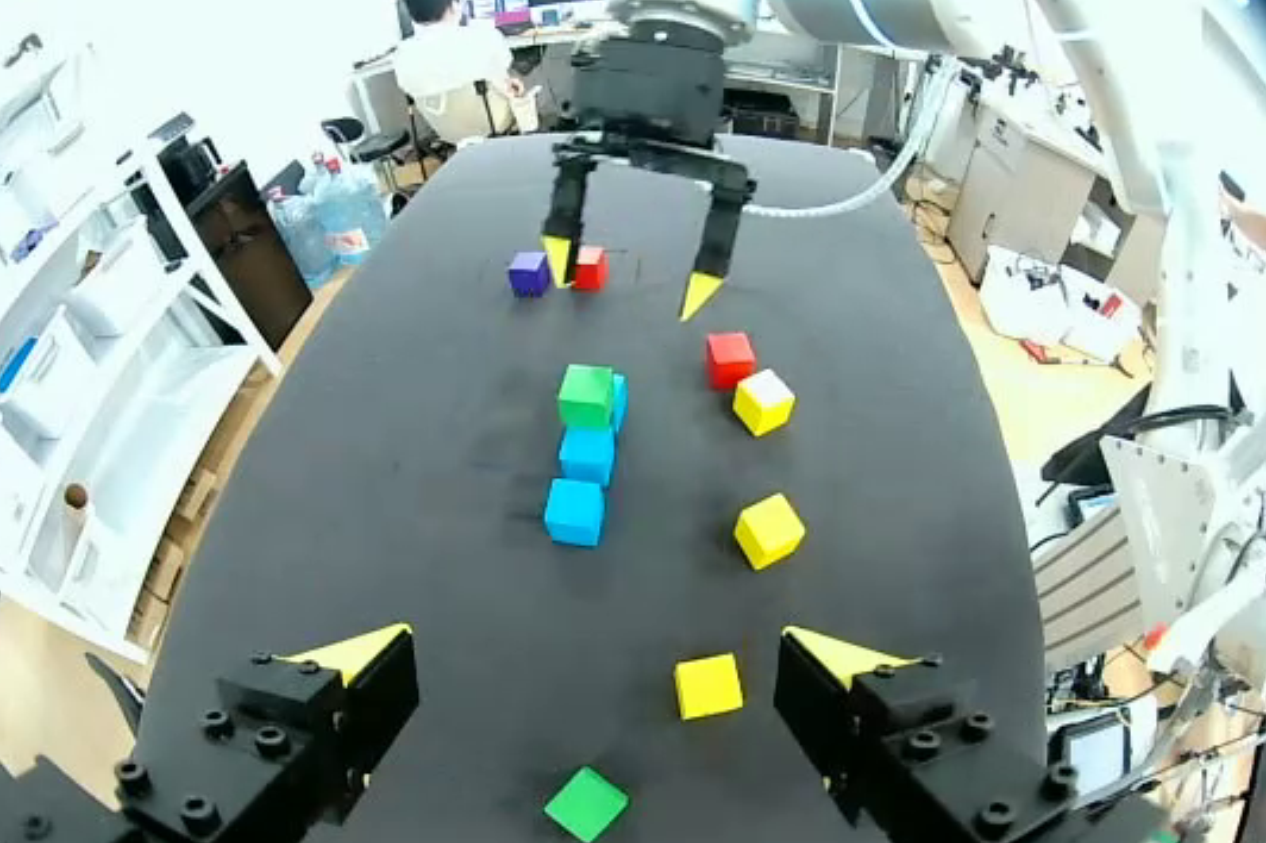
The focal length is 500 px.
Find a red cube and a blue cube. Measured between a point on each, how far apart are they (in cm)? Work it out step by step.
Red cube: pixel (731, 363), depth ≈ 35.7 cm
Blue cube: pixel (574, 510), depth ≈ 30.4 cm
Gap in the image plane ≈ 15.2 cm
Depth gap = 35.7 − 30.4 = 5.3 cm
Total distance = √(gap in the image plane² + depth gap²) = √(15.2² + 5.3²) = 16.1 cm
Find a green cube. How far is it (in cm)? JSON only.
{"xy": [588, 798], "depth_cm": 20.9}
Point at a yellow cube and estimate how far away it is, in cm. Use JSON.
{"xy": [769, 529], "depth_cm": 28.0}
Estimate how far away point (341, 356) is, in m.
0.451
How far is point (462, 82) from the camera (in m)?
1.517
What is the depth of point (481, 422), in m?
0.383
